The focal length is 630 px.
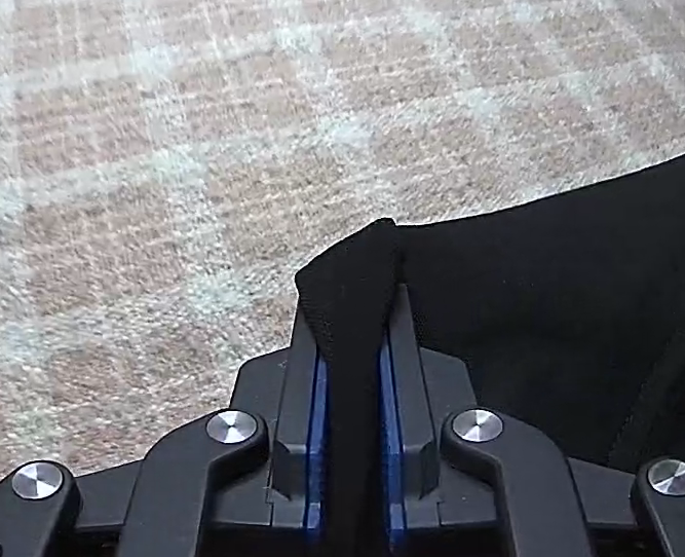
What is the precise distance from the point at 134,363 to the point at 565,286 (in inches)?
4.03

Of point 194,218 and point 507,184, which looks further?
point 507,184

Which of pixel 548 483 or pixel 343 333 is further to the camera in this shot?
pixel 343 333

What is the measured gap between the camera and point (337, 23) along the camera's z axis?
198mm

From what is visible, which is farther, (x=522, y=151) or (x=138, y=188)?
(x=522, y=151)

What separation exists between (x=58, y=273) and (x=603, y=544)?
0.402 ft

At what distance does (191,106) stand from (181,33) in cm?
3.1

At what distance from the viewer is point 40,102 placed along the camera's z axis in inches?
6.21

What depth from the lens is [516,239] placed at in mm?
154

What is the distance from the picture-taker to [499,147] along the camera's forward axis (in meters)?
0.185

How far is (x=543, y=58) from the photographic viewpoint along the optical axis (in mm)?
212

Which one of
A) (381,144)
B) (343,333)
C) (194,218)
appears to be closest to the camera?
(343,333)

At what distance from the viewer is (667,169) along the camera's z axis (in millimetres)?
183

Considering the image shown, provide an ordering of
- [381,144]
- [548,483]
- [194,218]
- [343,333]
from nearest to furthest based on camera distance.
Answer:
[548,483]
[343,333]
[194,218]
[381,144]

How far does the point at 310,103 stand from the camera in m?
0.177

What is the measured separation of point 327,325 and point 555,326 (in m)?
0.067

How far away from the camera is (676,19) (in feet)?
0.827

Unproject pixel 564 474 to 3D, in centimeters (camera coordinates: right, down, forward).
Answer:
(2.7, 2.6, 7.4)

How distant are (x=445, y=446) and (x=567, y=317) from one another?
0.267ft

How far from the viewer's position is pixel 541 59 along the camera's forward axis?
0.212m

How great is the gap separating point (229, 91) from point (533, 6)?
133mm

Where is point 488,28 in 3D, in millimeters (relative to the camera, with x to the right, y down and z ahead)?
(54, -90, 213)

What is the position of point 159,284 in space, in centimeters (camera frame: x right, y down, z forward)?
(-4.2, 0.2, 14.2)
